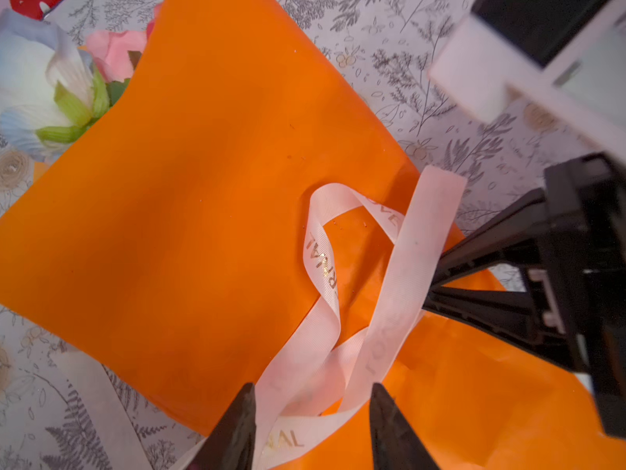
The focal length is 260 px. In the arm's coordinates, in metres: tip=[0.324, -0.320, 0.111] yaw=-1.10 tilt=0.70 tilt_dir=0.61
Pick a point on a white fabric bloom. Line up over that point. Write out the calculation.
White fabric bloom: at (26, 81)
Going straight down, the gripper lands at: (325, 361)
Error right in the picture ~ -0.168 m
Error up in the picture ~ 0.153 m
Picture right, in the arm's axes = (cos(yaw), sin(yaw)) = (cos(-1.10), sin(-1.10)) = (0.454, -0.891)
Picture up, in the arm's axes = (-sin(yaw), cos(yaw)) = (0.891, 0.454)
Move = error right * picture right + error up * picture up = -0.168 * (0.454, -0.891) + 0.153 * (0.891, 0.454) = (0.060, 0.219) m
Target = tip + move = (0.324, -0.320) + (0.060, 0.219) = (0.384, -0.101) m
Distance to move = sqrt(0.060**2 + 0.219**2) = 0.227 m
Already lined up (within 0.02 m)? 0.227 >= 0.02, so no
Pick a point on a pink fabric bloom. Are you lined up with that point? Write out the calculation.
Pink fabric bloom: at (119, 49)
Going straight down, the gripper lands at: (325, 361)
Error right in the picture ~ -0.158 m
Error up in the picture ~ 0.221 m
Picture right, in the arm's axes = (cos(yaw), sin(yaw)) = (cos(-1.10), sin(-1.10)) = (0.454, -0.891)
Picture up, in the arm's axes = (-sin(yaw), cos(yaw)) = (0.891, 0.454)
Move = error right * picture right + error up * picture up = -0.158 * (0.454, -0.891) + 0.221 * (0.891, 0.454) = (0.125, 0.241) m
Target = tip + move = (0.324, -0.320) + (0.125, 0.241) = (0.449, -0.079) m
Distance to move = sqrt(0.125**2 + 0.241**2) = 0.271 m
Lined up (within 0.02 m)? 0.271 >= 0.02, so no
